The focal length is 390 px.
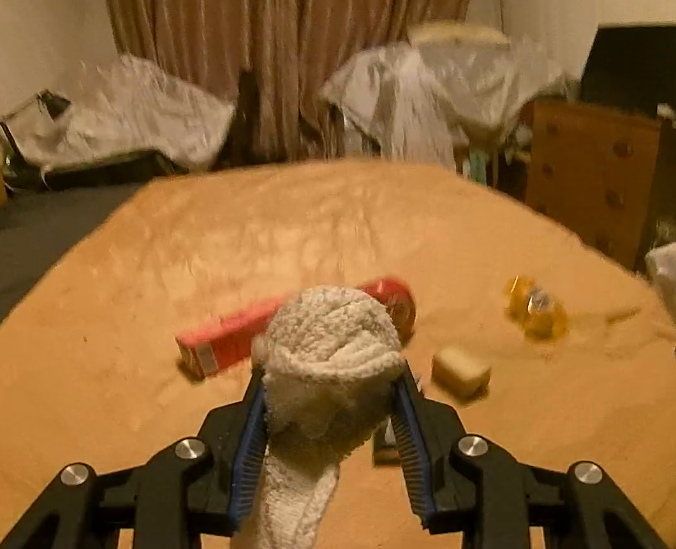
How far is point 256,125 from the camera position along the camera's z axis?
2.244 meters

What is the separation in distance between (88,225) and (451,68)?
1.831 metres

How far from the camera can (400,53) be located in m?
1.962

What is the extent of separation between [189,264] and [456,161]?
5.568 feet

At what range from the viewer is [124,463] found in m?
0.261

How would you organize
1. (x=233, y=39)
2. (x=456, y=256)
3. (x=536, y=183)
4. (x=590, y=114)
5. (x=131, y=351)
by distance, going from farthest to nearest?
(x=233, y=39)
(x=536, y=183)
(x=590, y=114)
(x=456, y=256)
(x=131, y=351)

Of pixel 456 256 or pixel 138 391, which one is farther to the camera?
pixel 456 256

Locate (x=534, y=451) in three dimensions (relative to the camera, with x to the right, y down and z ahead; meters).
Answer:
(0.163, 0.146, 0.271)

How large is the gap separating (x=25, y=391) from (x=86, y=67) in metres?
2.194

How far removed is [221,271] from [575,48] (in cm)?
216.5

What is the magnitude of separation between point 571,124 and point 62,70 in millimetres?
2633

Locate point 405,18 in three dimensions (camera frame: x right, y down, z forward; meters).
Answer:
(0.462, -1.727, 2.201)

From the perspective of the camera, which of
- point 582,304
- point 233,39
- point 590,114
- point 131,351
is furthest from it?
point 233,39

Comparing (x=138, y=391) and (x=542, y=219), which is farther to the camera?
(x=542, y=219)

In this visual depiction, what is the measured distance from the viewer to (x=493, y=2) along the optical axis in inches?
86.19

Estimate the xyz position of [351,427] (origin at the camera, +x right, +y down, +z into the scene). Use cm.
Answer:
(0.4, 4.3, 10.5)

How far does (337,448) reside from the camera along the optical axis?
0.345 feet

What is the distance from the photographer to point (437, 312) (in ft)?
1.544

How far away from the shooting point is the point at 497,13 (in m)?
2.221

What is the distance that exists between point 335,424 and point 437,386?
273 millimetres

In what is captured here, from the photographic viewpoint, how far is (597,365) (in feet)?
1.168

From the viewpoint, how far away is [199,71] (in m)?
2.125

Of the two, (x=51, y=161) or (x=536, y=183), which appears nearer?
(x=51, y=161)
